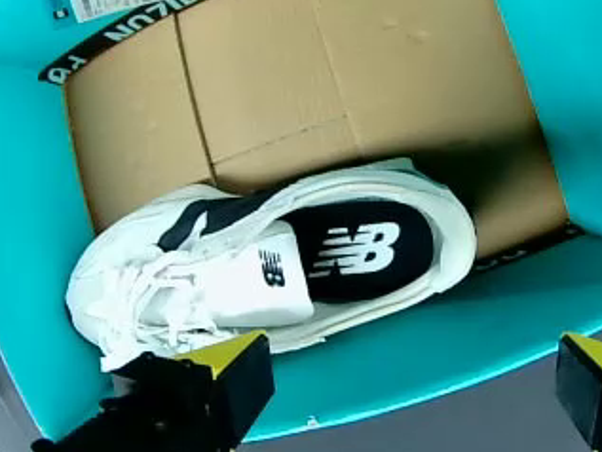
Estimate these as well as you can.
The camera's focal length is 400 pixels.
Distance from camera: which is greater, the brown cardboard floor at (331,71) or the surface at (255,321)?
The farther one is the brown cardboard floor at (331,71).
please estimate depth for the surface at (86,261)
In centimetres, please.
Around 26.5 centimetres.
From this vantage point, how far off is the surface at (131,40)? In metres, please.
Close to 0.312 metres.
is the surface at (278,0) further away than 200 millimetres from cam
yes
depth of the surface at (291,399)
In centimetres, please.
The depth is 18.3 centimetres.
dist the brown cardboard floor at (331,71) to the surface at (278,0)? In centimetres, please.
Best guess: 7.7 centimetres.
